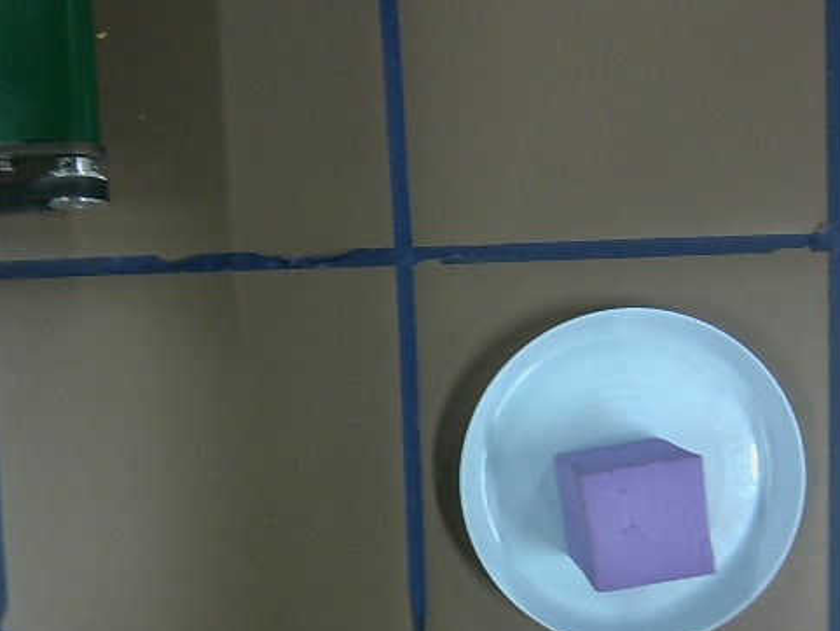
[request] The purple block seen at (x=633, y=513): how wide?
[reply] 73 mm
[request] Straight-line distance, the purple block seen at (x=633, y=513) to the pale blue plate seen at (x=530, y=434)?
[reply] 76 mm
